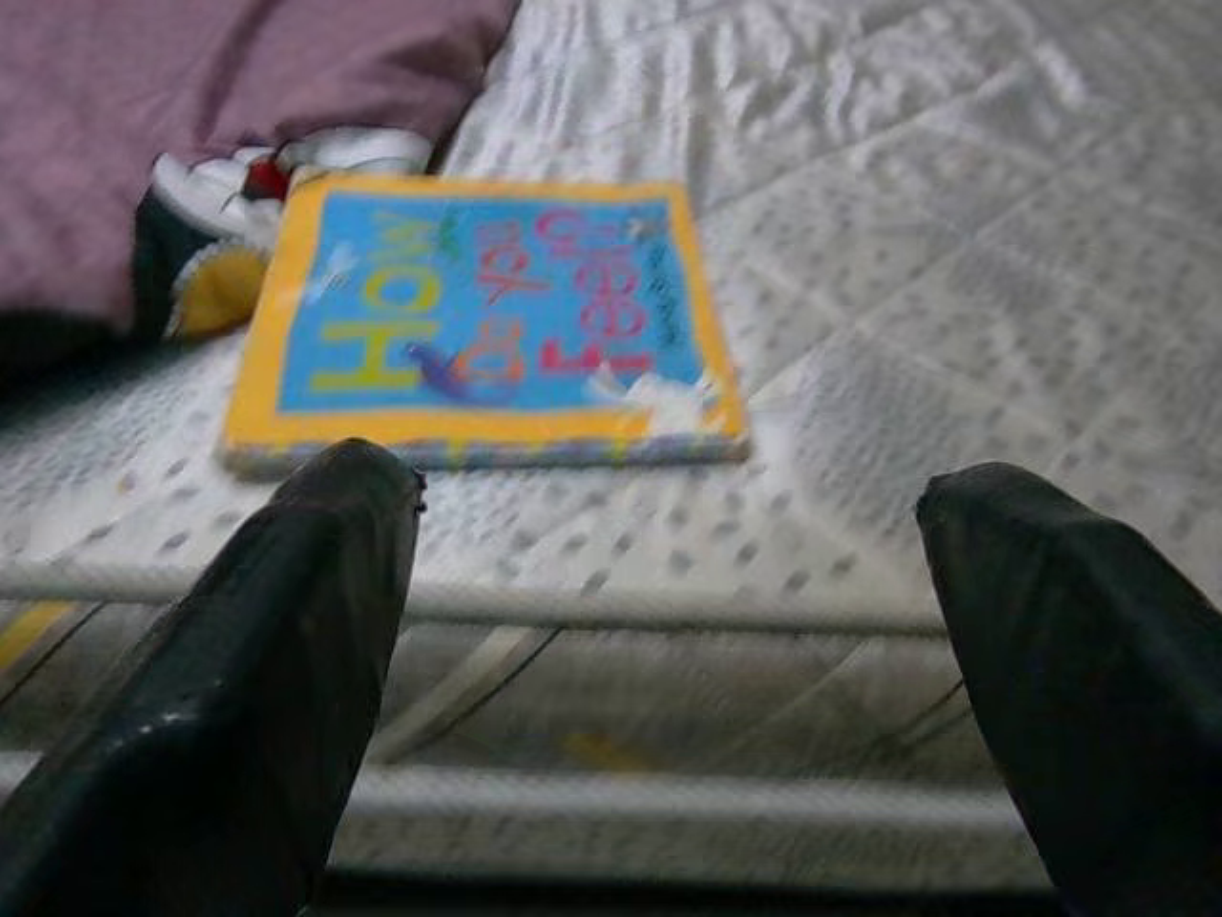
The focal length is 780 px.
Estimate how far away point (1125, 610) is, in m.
0.065
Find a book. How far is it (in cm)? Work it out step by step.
Pixel: (487, 323)
Endpoints: (248, 328), (715, 311)
Size in pixels = √((715 − 248)² + (328 − 311)²) = 467 px
Actual size ≈ 19.0 cm
Depth = focal length × actual size / size in pixels = 780 × 19.0 / 467 = 31.7 cm
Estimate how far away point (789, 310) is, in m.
0.346
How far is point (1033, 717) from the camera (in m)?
0.077
